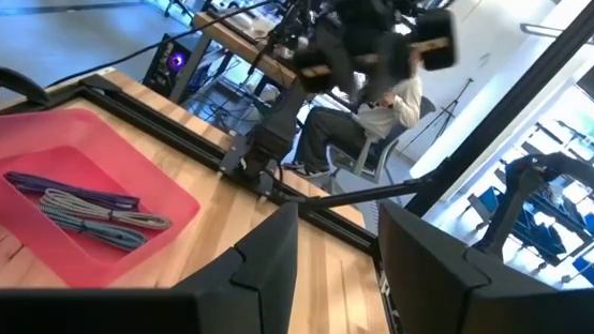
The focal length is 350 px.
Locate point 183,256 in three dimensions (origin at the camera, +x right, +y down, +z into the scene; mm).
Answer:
(-168, 133, 525)

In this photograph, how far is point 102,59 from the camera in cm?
272.2

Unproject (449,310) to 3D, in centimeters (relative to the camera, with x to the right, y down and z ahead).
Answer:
(2.8, 2.7, 6.4)

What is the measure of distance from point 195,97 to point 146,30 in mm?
1672

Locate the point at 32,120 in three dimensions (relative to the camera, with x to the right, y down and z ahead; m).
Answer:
(-0.366, -0.065, 0.489)

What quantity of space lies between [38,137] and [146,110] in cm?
25.6

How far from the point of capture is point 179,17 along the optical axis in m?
4.435

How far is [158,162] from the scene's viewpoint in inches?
26.19

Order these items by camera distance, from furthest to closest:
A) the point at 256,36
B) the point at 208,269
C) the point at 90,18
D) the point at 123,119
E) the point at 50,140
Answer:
the point at 90,18
the point at 256,36
the point at 123,119
the point at 50,140
the point at 208,269

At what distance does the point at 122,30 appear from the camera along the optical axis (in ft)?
11.023

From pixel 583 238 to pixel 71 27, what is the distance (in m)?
6.216

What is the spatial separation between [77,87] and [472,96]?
4.748 metres

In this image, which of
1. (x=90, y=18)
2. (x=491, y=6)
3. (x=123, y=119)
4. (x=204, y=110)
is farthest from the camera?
(x=491, y=6)

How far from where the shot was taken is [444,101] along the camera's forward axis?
182.11 inches

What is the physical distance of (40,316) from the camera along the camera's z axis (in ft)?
0.120

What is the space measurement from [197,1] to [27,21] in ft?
6.806

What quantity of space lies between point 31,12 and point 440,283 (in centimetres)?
351.7

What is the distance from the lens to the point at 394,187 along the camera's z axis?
76.0cm

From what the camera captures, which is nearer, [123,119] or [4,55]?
[123,119]

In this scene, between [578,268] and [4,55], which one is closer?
[4,55]

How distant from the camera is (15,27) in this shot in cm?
239.9

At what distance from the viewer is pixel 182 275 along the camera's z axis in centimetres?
49.9

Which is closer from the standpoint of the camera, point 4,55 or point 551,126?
point 4,55
